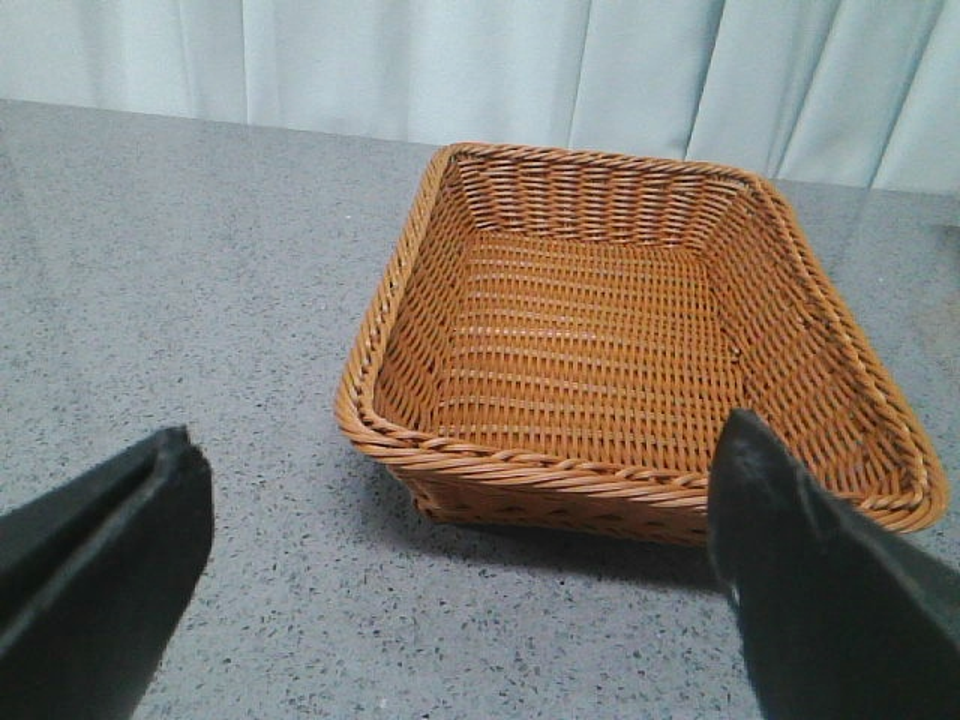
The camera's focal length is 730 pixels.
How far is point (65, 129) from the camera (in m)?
0.68
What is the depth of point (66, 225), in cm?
52.6
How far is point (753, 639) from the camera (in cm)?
9.0
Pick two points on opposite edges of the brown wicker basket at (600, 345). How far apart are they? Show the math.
Actual size ≈ 24.2 cm
Edge pixels: (363, 321), (887, 370)
Apparent size = sqrt((887 - 363)^2 + (370 - 321)^2) = 526 px
